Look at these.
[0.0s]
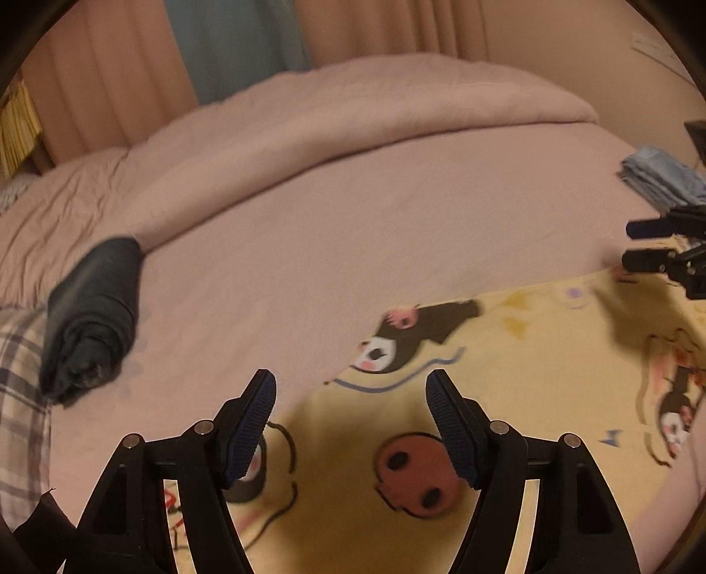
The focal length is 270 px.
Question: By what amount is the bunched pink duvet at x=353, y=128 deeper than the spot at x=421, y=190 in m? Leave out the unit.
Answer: 0.077

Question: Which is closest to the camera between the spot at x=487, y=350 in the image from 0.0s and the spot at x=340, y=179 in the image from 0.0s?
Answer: spot at x=487, y=350 in the image from 0.0s

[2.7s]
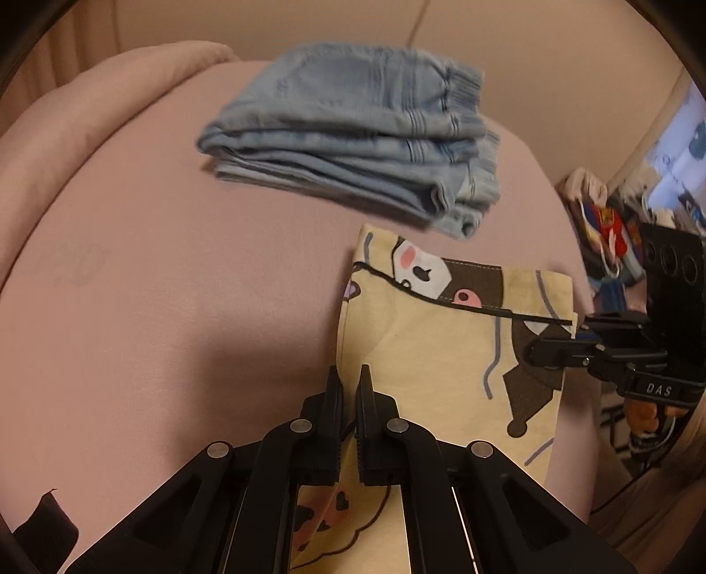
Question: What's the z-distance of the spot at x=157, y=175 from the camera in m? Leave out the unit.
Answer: 0.142

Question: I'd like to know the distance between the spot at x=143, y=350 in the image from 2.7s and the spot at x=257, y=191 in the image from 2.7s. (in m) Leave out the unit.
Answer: 0.111

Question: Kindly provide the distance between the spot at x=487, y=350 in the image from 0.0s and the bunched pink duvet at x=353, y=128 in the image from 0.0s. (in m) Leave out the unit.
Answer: 0.355

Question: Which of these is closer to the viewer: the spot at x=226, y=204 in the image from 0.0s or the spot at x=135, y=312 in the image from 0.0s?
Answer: spot at x=135, y=312 in the image from 0.0s

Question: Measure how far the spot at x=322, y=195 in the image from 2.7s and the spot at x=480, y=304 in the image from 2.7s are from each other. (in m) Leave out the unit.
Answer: 0.113

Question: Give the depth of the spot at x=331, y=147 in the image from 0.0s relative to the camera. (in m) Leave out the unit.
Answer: 0.354

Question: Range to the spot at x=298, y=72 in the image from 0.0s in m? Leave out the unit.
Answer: 0.685

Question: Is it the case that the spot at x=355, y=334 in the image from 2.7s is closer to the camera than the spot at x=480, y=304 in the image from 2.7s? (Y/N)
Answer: Y.

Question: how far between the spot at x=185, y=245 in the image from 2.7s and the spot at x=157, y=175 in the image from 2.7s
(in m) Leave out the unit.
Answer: 0.078

